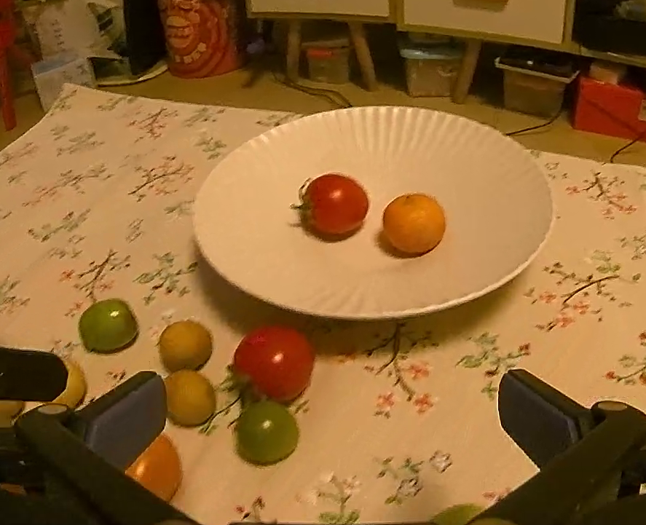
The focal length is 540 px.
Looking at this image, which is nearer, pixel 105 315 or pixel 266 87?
pixel 105 315

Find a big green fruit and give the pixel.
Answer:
(108, 325)

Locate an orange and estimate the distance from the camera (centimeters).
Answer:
(414, 223), 30.7 centimeters

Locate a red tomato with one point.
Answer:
(335, 205)

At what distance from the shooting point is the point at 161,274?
0.333 m

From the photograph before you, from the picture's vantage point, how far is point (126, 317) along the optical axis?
0.931 feet

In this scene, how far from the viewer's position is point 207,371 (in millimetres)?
273

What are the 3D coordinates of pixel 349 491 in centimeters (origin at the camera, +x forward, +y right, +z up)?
(21.4, 1.1, -9.6)

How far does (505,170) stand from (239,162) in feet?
0.577

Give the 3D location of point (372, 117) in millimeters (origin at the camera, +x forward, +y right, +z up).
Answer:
(389, 36, 107)

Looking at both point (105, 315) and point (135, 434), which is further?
point (105, 315)

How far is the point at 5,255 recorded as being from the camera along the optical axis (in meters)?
0.361

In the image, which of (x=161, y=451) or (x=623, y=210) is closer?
(x=161, y=451)

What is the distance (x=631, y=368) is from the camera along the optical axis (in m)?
0.241

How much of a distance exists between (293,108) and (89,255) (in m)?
1.003

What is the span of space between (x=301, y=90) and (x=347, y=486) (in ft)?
4.138

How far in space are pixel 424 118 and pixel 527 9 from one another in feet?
2.769

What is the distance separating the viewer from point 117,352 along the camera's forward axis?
0.289m

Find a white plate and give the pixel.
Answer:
(264, 164)

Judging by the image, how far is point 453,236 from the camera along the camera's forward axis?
1.051 feet

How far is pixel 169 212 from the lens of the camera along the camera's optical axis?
0.382 meters
